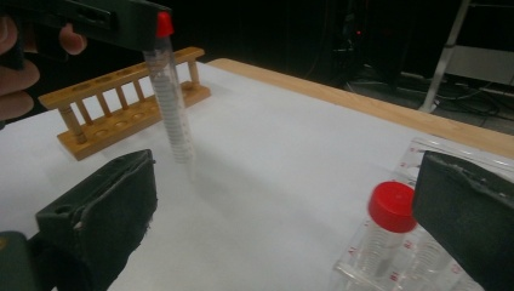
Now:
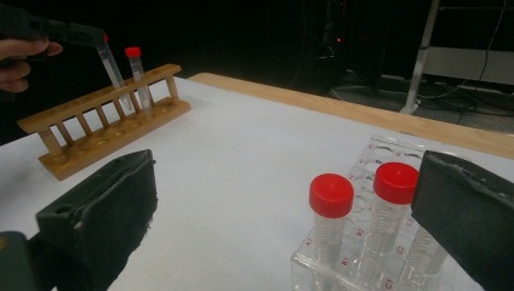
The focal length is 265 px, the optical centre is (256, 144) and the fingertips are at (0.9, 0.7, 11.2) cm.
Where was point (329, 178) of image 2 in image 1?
[394, 188]
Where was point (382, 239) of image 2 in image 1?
[435, 255]
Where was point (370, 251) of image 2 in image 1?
[419, 266]
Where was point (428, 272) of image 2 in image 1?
out of view
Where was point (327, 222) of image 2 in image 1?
[379, 232]
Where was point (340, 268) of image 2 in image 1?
[386, 282]
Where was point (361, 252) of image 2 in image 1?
[410, 266]
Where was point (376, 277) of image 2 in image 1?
out of view
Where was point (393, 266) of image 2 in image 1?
[444, 284]
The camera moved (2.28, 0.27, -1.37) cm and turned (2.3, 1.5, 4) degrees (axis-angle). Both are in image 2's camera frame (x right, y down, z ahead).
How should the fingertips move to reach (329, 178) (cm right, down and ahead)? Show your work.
Match in image 1: (394, 188)
Lens distortion: small
Without the rotation = (394, 188) rotated by (-2.3, -1.5, -4) degrees = (389, 189)
Parallax in x = 389 - 329 = 60 px
Pixels from centre = 389 - 256 = 133 px
Depth = (focal length * move right - pixels from centre * move ahead) / parallax = (265 * 2.28 - 133 * (-1.37)) / 60 = (604.2 - (-182.21)) / 60 = 786.41 / 60 = 13.1 cm
Right of the camera = (x - centre x) * depth / focal length = (329 - 256) * 13.1 / 265 = 3.6 cm
Down from the camera = (y - centre y) * depth / focal length = (178 - 144) * 13.1 / 265 = 1.7 cm
From the fingertips = (right, down, depth) - fingertips = (3.6, 1.7, 13.1) - (0.9, 0.7, 11.2) = (2.7, 1.0, 1.9) cm
Would closing now pinch that exact spot? maybe
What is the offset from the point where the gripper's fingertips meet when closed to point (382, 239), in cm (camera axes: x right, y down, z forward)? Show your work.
Match in image 1: (435, 255)
Lens distortion: small
Without the rotation = (435, 255) rotated by (-2.3, -1.5, -4) degrees = (436, 253)
Parallax in x = 436 - 382 = 54 px
Pixels from centre = 436 - 256 = 180 px
Depth = (focal length * move right - pixels from centre * move ahead) / parallax = (265 * 2.28 - 180 * (-1.37)) / 54 = (604.2 - (-246.6)) / 54 = 850.8 / 54 = 15.8 cm
Right of the camera = (x - centre x) * depth / focal length = (382 - 256) * 15.8 / 265 = 7.5 cm
Down from the camera = (y - centre y) * depth / focal length = (239 - 144) * 15.8 / 265 = 5.7 cm
From the fingertips = (right, down, depth) - fingertips = (7.5, 5.7, 15.8) - (0.9, 0.7, 11.2) = (6.6, 5.0, 4.6) cm
Would closing now pinch that exact spot? no
